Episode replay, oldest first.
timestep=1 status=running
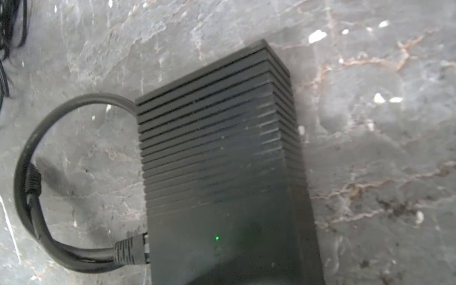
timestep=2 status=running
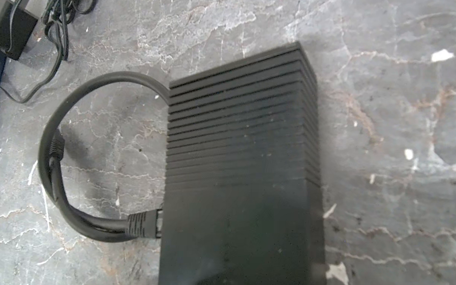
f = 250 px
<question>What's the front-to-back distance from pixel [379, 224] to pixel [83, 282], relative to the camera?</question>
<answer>About 81 millimetres</answer>
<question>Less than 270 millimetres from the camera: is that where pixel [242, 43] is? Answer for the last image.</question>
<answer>Yes</answer>
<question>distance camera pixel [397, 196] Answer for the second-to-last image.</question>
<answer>About 83 millimetres</answer>
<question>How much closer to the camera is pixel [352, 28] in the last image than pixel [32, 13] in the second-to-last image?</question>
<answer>145 millimetres</answer>
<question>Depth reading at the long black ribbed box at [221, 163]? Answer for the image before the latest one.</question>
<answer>About 97 millimetres</answer>
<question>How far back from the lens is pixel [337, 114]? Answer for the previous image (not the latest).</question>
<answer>About 100 millimetres</answer>
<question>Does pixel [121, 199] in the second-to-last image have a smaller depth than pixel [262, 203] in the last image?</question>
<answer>No</answer>
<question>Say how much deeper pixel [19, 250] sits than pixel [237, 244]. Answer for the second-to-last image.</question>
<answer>About 132 millimetres</answer>
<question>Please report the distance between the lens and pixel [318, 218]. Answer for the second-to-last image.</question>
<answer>About 97 millimetres</answer>
